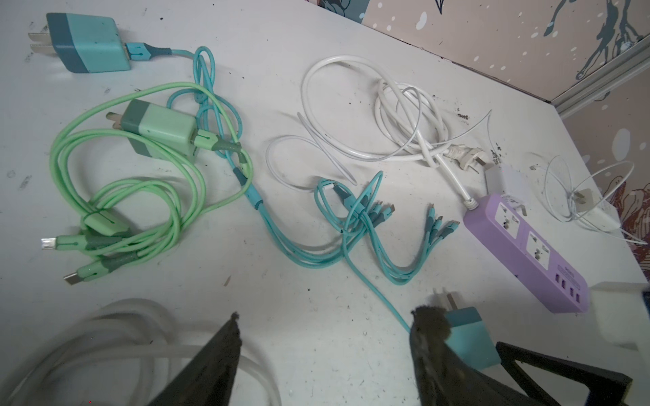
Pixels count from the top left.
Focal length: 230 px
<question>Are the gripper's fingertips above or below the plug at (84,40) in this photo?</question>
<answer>Below.</answer>
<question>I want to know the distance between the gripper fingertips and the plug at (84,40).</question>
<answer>~11 inches.</answer>
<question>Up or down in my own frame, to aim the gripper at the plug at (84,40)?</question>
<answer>Up.</answer>
